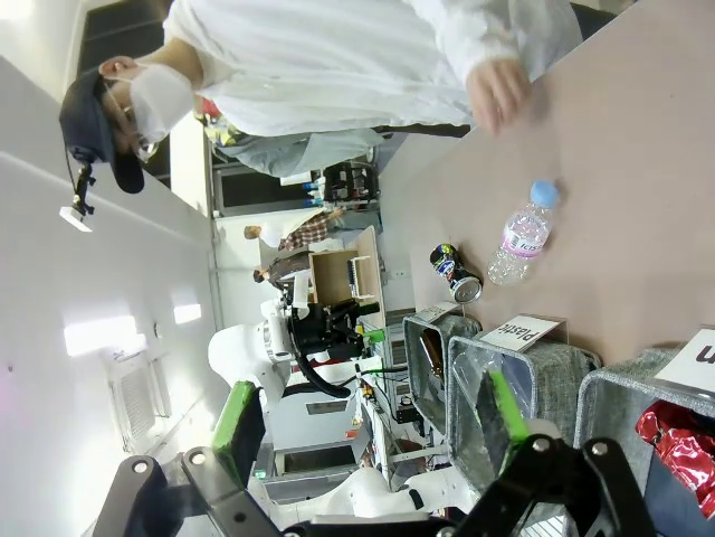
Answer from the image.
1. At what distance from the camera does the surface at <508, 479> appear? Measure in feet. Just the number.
0.3
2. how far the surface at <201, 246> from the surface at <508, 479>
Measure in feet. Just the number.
16.3
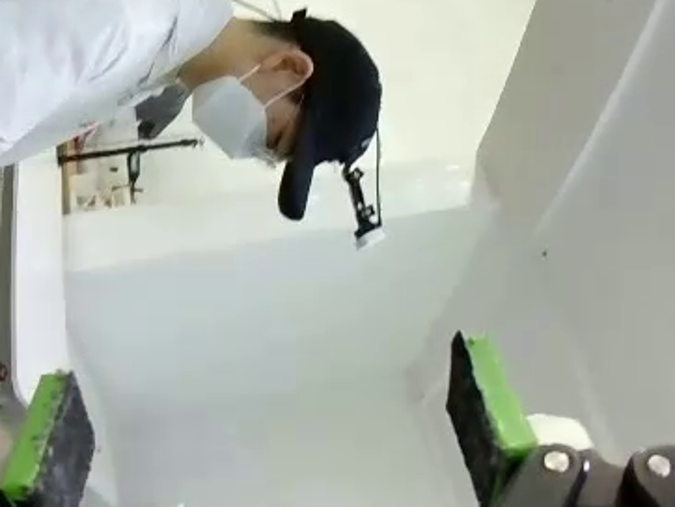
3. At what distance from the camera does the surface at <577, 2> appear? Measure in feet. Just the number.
6.1
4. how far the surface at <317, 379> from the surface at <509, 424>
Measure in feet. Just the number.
12.2
